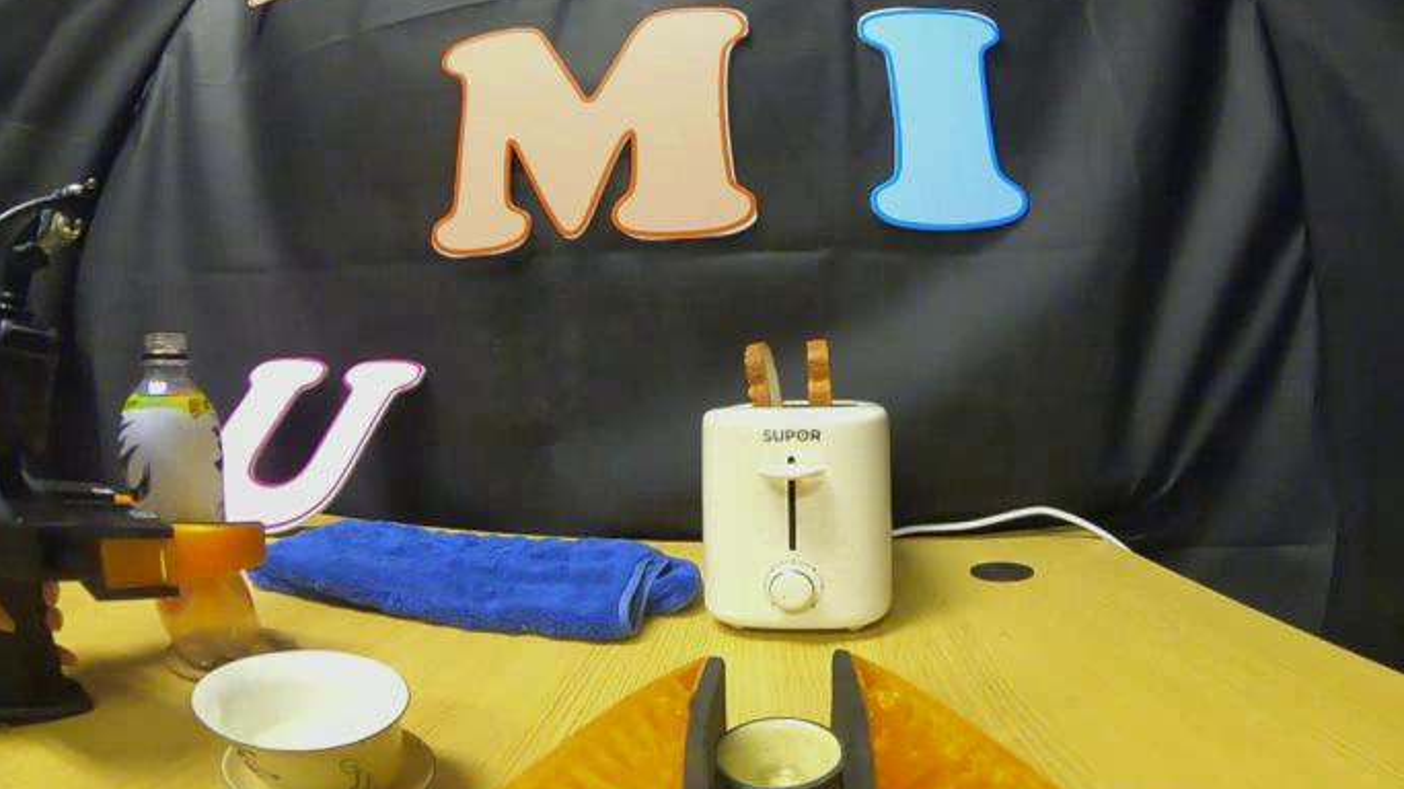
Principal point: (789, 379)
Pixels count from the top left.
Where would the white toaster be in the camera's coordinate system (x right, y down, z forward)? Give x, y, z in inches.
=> (0.3, 3.9, 16.9)
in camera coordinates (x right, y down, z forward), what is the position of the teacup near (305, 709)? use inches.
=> (-8.4, 6.5, 7.7)
